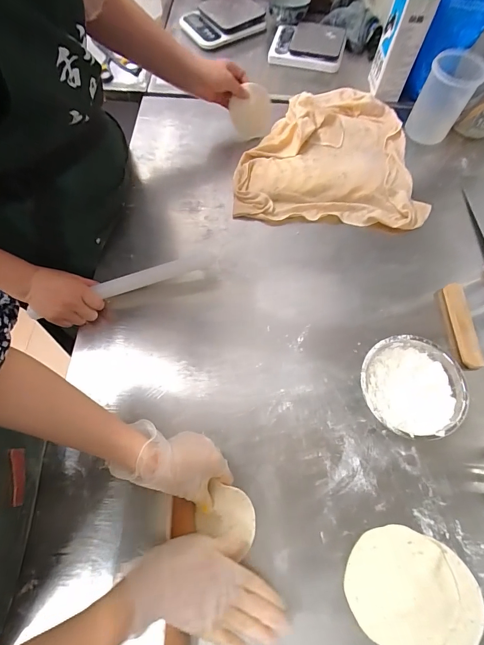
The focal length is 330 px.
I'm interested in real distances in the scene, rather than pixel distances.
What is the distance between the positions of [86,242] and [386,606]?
2.253ft

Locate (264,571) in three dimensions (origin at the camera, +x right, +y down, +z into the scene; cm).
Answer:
(2.9, 32.4, 43.0)

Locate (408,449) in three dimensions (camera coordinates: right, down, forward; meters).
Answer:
(0.247, 0.189, 0.490)

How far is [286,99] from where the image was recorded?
2.520ft

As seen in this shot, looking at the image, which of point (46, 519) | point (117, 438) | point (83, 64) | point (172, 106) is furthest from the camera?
point (172, 106)

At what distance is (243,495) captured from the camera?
1.459 ft

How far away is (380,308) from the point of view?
593mm

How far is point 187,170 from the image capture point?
28.38 inches

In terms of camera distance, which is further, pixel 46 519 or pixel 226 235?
pixel 226 235

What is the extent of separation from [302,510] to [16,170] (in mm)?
615

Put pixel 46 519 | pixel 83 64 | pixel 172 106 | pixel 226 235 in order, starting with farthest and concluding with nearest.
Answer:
pixel 172 106 → pixel 226 235 → pixel 46 519 → pixel 83 64

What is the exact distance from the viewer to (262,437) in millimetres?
500

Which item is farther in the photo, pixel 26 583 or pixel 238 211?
pixel 238 211

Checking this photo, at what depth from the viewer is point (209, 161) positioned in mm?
720

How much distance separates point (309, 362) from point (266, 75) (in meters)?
0.83

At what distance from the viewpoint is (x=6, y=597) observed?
0.37 metres

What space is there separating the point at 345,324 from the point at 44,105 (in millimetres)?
524

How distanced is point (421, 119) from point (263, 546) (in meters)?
0.85

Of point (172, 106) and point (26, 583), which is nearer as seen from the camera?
point (26, 583)

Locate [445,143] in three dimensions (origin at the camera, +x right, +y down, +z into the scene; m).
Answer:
(0.453, -0.399, 0.736)

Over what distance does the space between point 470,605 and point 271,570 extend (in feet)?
0.83

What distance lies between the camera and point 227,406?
51.6cm

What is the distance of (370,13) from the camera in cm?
82.3
